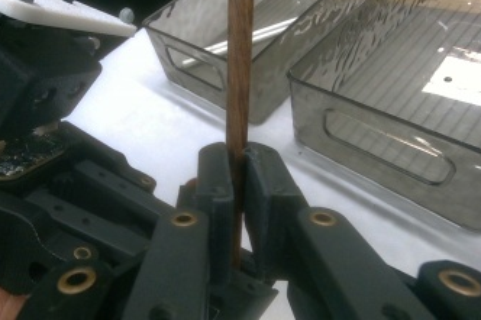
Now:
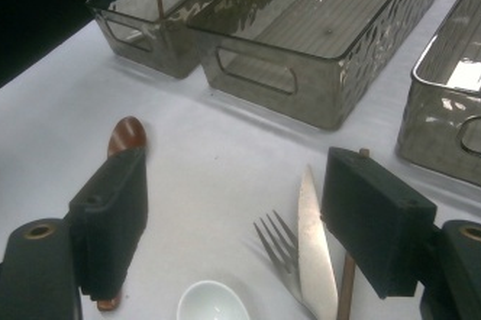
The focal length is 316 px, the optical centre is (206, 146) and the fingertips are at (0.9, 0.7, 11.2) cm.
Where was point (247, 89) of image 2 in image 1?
[355, 158]
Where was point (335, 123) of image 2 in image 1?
out of view
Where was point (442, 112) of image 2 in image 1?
out of view
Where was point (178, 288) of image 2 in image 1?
out of view
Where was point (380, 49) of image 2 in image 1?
out of view
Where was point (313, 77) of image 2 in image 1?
out of view
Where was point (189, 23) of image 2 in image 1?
[290, 73]
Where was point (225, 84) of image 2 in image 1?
[322, 145]
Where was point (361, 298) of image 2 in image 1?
out of view
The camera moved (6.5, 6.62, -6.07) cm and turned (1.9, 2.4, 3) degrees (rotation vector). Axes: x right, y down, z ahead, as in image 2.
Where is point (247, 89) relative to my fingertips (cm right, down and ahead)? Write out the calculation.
Match in image 1: (355, 158)
Lens distortion: small
Without the rotation = (355, 158) rotated by (-1.9, -2.4, -3) degrees = (340, 161)
Shift in x = 340 - 247 = 93 px
Pixels from centre = 340 - 206 = 134 px
Depth = (focal length × move right - pixels from centre × move ahead) / shift = (316 × 6.5 - 134 × (-6.07)) / 93 = (2054 - (-813.38)) / 93 = 2867.38 / 93 = 30.8 cm
Right of the camera = (x - centre x) × depth / focal length = (247 - 206) × 30.8 / 316 = 4.0 cm
Down from the camera = (y - centre y) × depth / focal length = (89 - 146) × 30.8 / 316 = -5.6 cm
Offset = (right, down, depth) - fingertips = (4.0, -5.6, 30.8) - (0.9, 0.7, 11.2) = (3.1, -6.3, 19.6) cm
Is that point where the fingertips would close? no
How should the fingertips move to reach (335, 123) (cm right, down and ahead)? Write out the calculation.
Match in image 1: out of view, so can't triangulate
Depth ≈ 26.0 cm
Right of the camera = (x - centre x) × depth / focal length = (335 - 206) × 26.0 / 316 = 10.6 cm
Down from the camera = (y - centre y) × depth / focal length = (123 - 146) × 26.0 / 316 = -1.9 cm
Offset = (right, down, depth) - fingertips = (10.6, -1.9, 26.0) - (0.9, 0.7, 11.2) = (9.7, -2.6, 14.8) cm
Is that point where the fingertips would close? no
